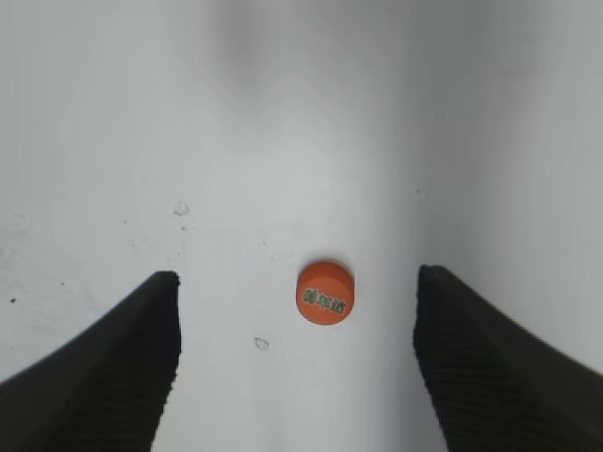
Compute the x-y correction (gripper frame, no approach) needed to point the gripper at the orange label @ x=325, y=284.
Right: 14 mm, down: 52 mm

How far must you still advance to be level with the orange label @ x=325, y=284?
87 mm

